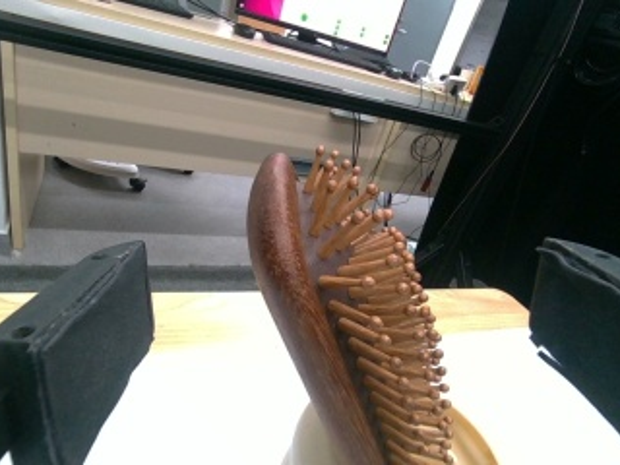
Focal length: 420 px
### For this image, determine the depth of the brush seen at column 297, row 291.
9.3cm.

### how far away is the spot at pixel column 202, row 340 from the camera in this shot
34.6cm.

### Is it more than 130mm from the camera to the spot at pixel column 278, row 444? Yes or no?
Yes.

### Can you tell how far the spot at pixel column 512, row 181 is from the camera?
136.0cm.

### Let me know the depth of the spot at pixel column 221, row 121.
129.7cm.

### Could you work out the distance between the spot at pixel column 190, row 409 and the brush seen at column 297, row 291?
22.6cm.

